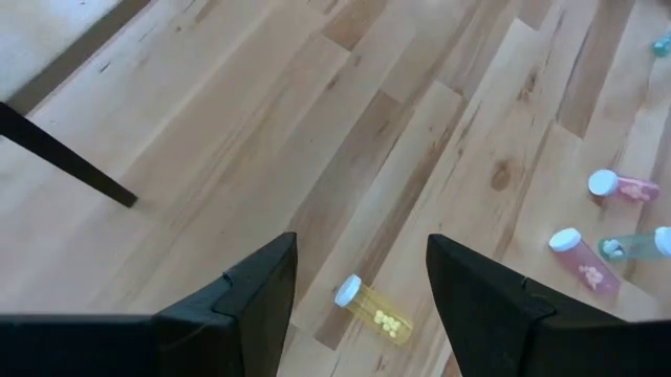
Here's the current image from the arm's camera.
[request] If someone meant to list the yellow bottle at pixel (358, 297) and the pink medicine bottle at pixel (579, 260) from left to right but mistakenly went right to left, which would they name first, the pink medicine bottle at pixel (579, 260) or the yellow bottle at pixel (358, 297)?
[reply] The pink medicine bottle
[request] Which way does the pink medicine bottle at pixel (579, 260) travel if it's shoved outward, away from the photo's middle, left or right?
[reply] Right
